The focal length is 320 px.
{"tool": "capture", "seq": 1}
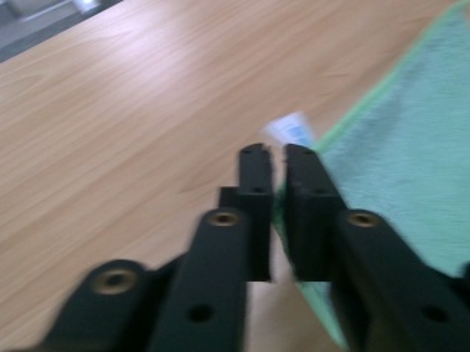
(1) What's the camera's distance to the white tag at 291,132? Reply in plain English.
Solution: Its depth is about 223 mm.
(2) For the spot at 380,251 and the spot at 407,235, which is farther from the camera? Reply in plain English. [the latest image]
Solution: The spot at 407,235 is more distant.
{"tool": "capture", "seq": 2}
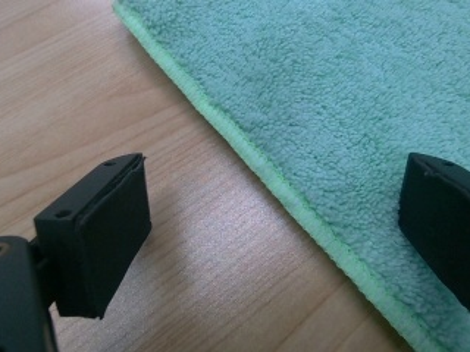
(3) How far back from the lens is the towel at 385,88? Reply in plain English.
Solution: 108 mm or so.
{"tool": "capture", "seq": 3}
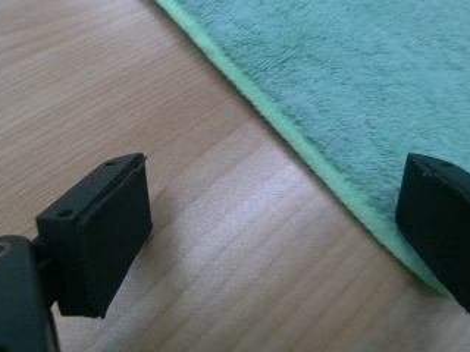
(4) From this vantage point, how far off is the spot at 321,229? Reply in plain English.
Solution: It's about 102 mm away.
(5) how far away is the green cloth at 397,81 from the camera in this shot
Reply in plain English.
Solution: Maybe 123 mm.
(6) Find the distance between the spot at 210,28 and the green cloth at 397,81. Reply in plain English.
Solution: 81 mm
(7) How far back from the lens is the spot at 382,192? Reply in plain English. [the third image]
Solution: Looks like 105 mm.
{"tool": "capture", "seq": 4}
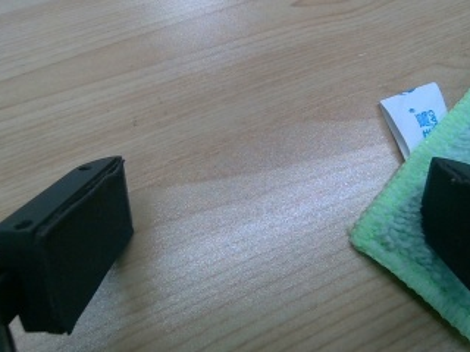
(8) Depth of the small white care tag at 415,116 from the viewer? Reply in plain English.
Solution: Estimated at 111 mm.
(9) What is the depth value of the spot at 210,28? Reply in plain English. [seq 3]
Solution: 139 mm or so.
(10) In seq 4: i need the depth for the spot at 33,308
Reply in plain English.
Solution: Approximately 63 mm.
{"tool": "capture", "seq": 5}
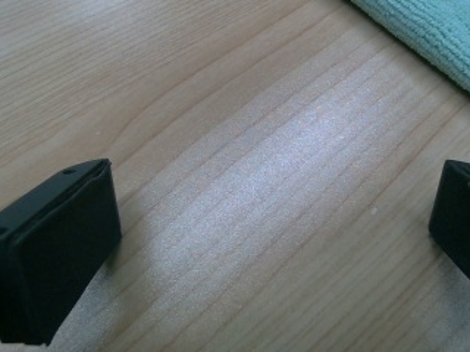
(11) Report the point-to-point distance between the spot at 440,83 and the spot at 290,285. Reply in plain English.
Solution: It's about 93 mm.
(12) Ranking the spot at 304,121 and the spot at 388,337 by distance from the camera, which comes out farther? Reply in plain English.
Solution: The farther one is the spot at 304,121.
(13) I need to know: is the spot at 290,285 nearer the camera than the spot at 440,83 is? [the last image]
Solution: yes
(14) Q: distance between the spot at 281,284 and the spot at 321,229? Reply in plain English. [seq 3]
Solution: It's about 21 mm.
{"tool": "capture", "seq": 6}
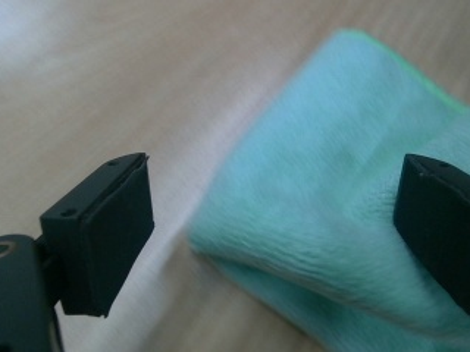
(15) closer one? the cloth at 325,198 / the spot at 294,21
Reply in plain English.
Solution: Looks like the cloth at 325,198.
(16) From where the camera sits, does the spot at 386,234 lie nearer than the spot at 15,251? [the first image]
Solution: yes
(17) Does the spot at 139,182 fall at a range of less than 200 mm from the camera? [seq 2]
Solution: yes
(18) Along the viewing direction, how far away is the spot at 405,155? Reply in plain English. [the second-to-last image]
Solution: The camera is 103 mm from the spot at 405,155.
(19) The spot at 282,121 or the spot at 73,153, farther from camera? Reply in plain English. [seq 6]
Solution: The spot at 73,153, by depth.
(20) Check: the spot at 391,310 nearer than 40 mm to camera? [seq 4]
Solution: no
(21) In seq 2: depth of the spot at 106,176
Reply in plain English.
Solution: I'd say 81 mm.
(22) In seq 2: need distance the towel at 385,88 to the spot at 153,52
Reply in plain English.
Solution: Roughly 87 mm.
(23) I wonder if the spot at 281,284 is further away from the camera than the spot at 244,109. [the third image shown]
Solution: no
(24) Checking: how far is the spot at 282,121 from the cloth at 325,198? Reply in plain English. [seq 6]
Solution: roughly 32 mm
